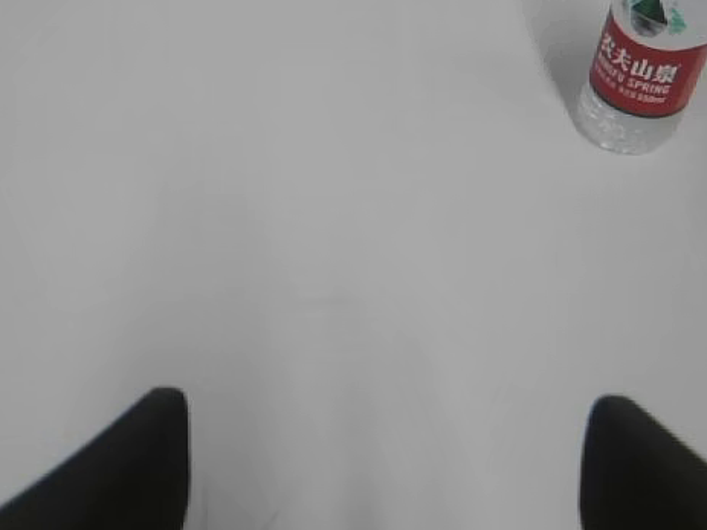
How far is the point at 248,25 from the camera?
21.59 inches

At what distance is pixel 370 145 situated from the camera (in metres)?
0.467

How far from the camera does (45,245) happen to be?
0.428 metres

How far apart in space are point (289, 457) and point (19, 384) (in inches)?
5.47

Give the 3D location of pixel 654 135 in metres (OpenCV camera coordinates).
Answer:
(0.180, -0.078, 0.443)

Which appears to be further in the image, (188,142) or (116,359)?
(188,142)

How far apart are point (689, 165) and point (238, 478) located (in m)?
0.315

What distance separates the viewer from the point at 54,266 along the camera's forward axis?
0.419 metres

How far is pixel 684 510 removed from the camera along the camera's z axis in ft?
0.278

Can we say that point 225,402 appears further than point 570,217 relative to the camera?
No

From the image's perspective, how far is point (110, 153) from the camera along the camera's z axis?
471 millimetres

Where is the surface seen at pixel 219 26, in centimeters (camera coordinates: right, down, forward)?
(-9.8, -17.5, 54.8)

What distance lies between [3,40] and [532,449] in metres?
0.460

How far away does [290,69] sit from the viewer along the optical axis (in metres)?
0.515

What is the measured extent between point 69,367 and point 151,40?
0.266 m

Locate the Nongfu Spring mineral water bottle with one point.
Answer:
(672, 32)

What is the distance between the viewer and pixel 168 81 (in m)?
0.512

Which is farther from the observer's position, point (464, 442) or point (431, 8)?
point (431, 8)
